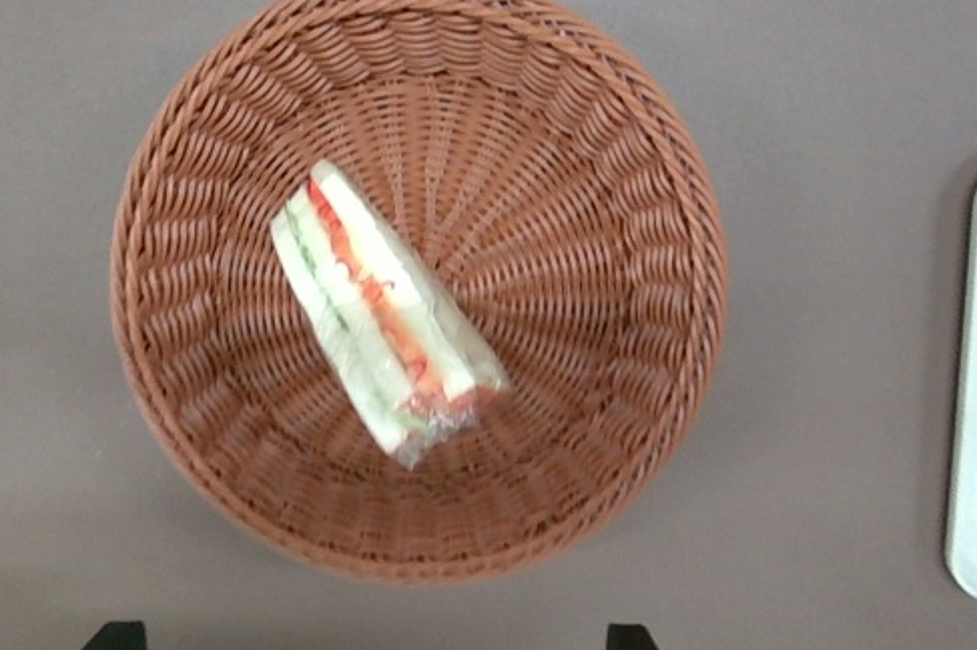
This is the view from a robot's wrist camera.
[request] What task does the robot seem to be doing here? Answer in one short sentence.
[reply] It seems to be picking up or placing a wrapped food item.
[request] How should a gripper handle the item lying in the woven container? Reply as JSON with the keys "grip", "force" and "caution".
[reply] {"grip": "close on the two long sides", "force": "gentle", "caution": "avoid squashing the soft item or tearing its clear wrap"}
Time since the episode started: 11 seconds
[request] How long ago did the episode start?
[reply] 11 seconds ago
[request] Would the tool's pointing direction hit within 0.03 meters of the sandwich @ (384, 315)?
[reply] nope
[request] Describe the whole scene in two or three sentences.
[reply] A round, reddish-brown wicker basket sits on a plain grey surface with a wrapped sandwich inside it. Part of a pale object with a rounded corner shows at the right edge. Two dark tips, likely the gripper's fingers, show at the bottom edge.
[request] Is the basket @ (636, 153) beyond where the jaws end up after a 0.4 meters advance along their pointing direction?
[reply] nope
